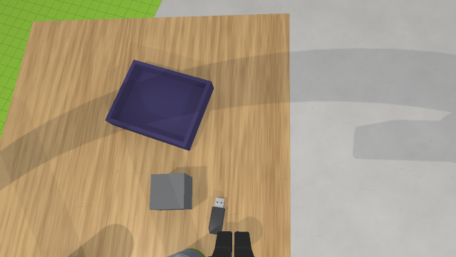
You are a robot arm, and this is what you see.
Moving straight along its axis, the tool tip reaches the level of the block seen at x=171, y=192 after 9.2 inches.
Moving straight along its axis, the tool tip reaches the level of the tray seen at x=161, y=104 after 12.3 inches.
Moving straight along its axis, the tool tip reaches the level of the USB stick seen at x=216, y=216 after 10.0 inches.
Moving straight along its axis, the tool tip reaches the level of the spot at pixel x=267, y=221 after 10.0 inches.
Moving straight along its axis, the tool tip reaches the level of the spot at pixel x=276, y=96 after 11.8 inches.
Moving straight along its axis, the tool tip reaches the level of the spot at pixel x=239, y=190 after 10.6 inches.
